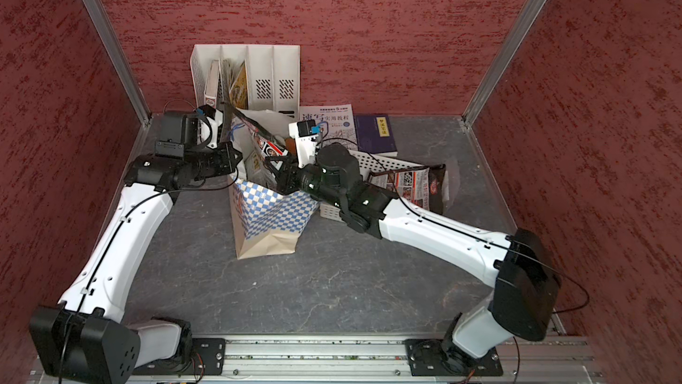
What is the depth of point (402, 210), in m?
0.556
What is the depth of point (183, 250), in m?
0.917
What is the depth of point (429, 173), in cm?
93.9
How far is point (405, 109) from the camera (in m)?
1.249
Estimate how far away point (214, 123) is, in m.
0.699
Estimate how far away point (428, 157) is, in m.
1.128
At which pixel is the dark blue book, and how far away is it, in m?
(374, 133), 1.206 m
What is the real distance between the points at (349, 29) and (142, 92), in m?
0.737
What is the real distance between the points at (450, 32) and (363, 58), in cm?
26.5
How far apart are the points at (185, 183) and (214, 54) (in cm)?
61.3
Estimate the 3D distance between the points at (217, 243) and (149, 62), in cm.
62.5
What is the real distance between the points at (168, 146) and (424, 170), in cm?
71.0
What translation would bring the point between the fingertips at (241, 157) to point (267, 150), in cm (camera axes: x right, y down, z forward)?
6.3, -1.4, -3.8
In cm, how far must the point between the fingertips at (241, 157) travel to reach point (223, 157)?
10.7
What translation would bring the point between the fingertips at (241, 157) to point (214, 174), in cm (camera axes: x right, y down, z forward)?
-4.0, 3.3, -9.5
